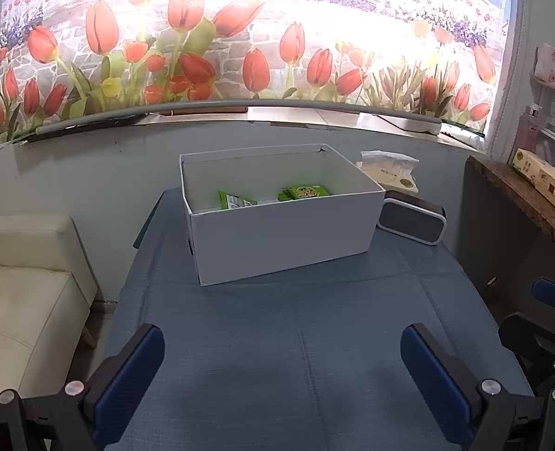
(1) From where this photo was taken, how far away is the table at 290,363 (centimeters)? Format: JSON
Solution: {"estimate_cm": 30}
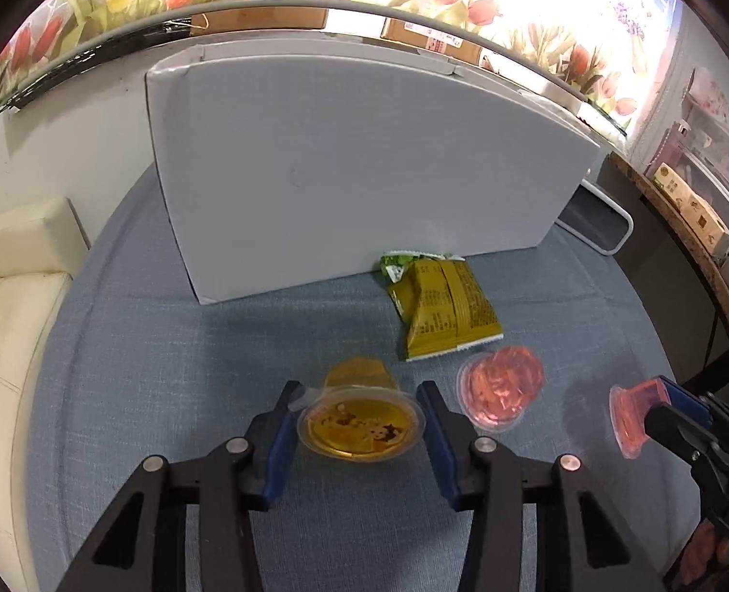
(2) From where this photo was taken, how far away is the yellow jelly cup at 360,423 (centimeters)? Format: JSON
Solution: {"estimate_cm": 10}
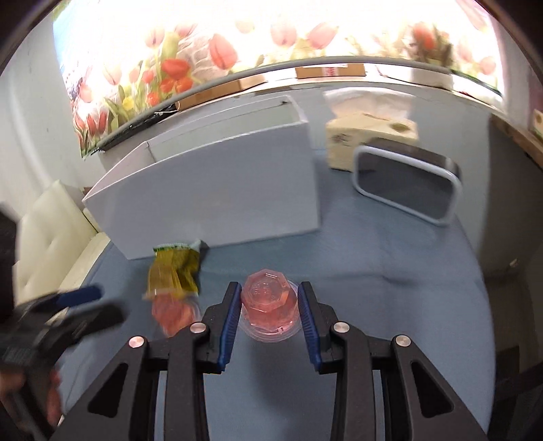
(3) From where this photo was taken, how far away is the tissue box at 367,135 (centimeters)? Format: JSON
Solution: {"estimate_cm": 24}
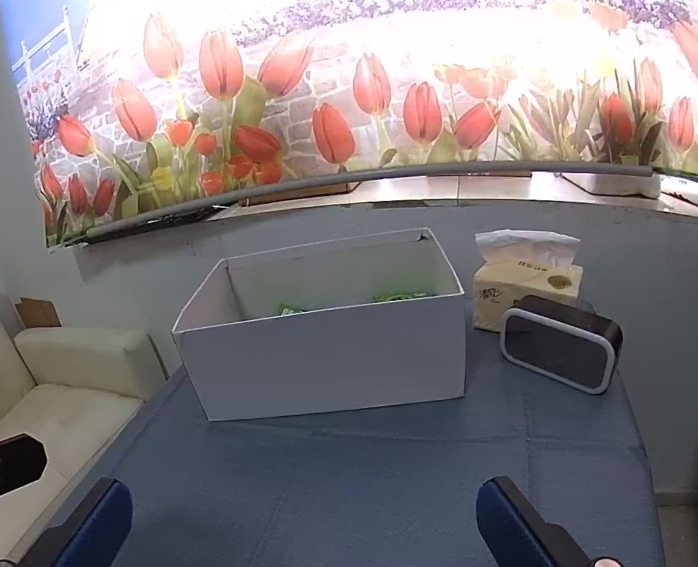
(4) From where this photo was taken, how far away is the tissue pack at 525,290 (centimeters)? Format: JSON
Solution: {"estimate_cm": 47}
